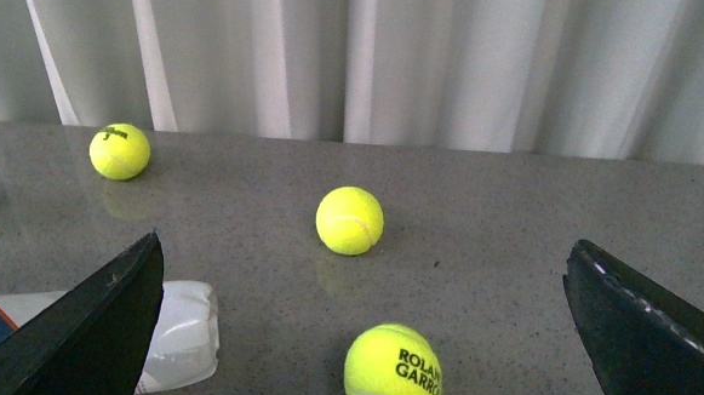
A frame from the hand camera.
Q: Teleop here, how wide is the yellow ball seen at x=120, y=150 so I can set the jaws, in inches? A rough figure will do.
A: Approx. 3 inches.
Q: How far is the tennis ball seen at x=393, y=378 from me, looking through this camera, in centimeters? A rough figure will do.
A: Approx. 30 centimeters.
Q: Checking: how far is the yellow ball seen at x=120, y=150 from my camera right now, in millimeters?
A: Approx. 572 millimeters.
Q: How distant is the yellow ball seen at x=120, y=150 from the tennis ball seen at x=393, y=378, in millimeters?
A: Approx. 413 millimeters.
